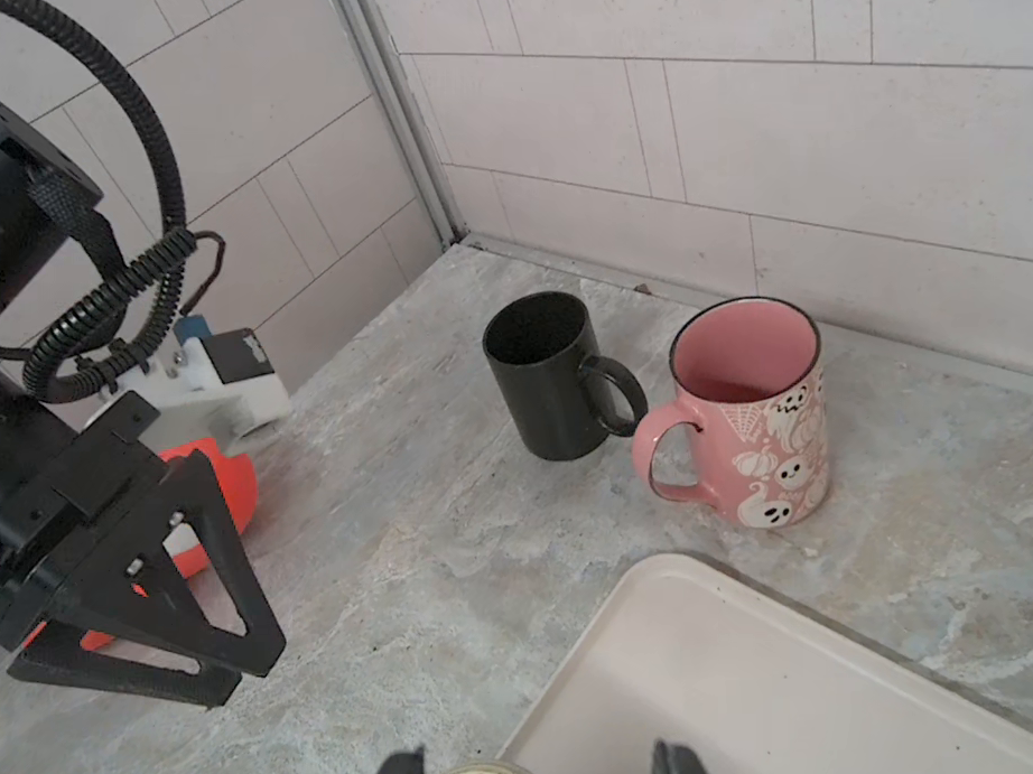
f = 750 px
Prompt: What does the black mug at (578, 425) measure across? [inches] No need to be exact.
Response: 3 in.

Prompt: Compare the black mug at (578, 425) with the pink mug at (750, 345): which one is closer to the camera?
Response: The pink mug.

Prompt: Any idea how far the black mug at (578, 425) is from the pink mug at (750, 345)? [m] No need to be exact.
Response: 0.15 m.

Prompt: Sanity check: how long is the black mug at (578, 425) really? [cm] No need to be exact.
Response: 12 cm.

